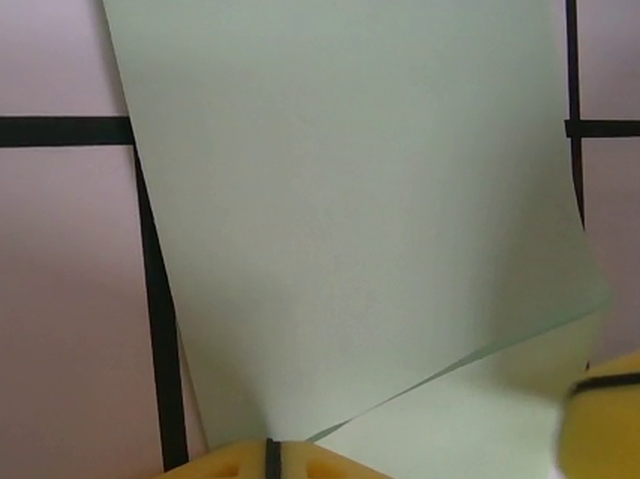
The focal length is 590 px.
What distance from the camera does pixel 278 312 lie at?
96mm

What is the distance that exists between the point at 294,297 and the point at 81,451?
40mm

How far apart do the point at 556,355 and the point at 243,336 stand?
0.079m

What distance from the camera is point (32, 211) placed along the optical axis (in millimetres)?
74

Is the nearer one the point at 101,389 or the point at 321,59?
the point at 101,389

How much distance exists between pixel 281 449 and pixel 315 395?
0.054ft

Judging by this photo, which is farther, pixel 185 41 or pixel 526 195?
pixel 526 195

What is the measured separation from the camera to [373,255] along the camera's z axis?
10.7cm

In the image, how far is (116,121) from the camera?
0.264 feet

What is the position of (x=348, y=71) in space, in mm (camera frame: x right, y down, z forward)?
(5, -29, 103)

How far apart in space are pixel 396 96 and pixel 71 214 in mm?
61

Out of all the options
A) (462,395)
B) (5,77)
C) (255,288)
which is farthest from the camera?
(462,395)

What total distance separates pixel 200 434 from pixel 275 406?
0.013 metres

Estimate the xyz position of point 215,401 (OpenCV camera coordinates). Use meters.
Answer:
(-0.016, 0.025, 0.089)

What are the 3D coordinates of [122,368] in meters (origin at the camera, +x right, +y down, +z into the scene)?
(-0.028, 0.018, 0.081)

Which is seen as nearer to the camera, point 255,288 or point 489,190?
point 255,288

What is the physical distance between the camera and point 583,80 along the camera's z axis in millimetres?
141

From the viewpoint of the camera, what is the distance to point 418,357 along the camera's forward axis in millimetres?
113

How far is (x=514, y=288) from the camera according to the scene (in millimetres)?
128

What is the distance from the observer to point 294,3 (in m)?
0.097

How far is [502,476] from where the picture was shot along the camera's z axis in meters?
0.127

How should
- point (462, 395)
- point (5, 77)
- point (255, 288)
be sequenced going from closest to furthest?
point (5, 77) < point (255, 288) < point (462, 395)

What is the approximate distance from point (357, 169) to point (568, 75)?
0.208 feet
